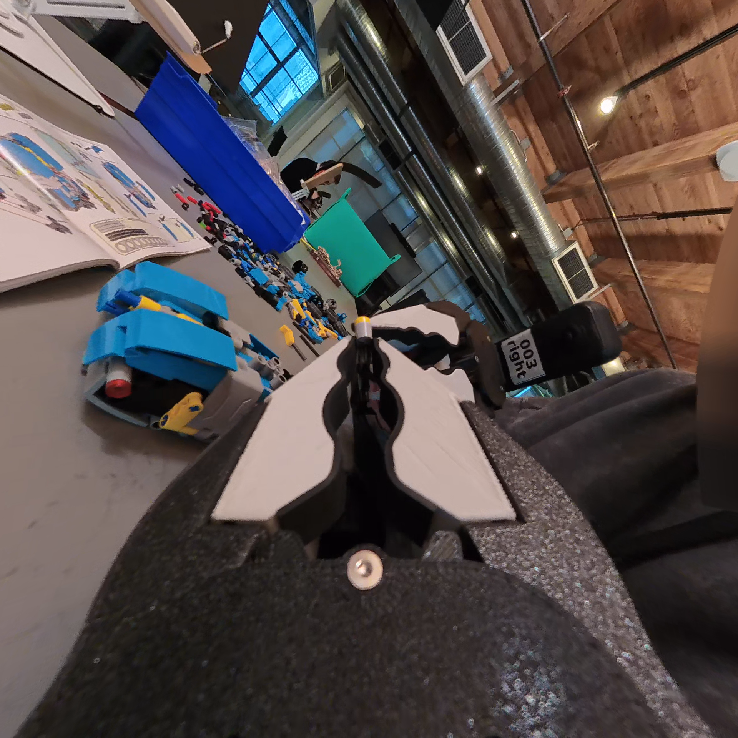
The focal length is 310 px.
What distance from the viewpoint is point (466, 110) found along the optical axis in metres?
3.166

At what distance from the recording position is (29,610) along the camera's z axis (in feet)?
0.289

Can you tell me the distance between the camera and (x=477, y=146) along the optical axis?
3.404 metres

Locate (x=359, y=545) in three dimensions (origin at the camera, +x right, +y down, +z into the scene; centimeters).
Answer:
(-0.7, 13.3, 23.3)

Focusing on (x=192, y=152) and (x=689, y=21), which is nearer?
(x=192, y=152)

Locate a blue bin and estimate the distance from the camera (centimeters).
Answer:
[215,160], 50.4 centimeters

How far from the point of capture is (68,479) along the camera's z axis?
0.115m

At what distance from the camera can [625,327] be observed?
4.299 metres

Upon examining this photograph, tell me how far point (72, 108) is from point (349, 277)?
4.188 feet

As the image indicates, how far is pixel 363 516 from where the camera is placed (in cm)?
25.7

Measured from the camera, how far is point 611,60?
8.327 feet

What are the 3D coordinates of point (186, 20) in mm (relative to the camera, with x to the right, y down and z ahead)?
(-212, -405, 359)

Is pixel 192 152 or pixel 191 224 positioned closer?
pixel 191 224

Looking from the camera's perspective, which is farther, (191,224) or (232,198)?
(232,198)

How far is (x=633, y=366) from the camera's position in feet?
14.506

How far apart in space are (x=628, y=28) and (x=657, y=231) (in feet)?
5.849

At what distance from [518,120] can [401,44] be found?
222.7cm

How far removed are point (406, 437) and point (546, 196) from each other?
15.595 ft
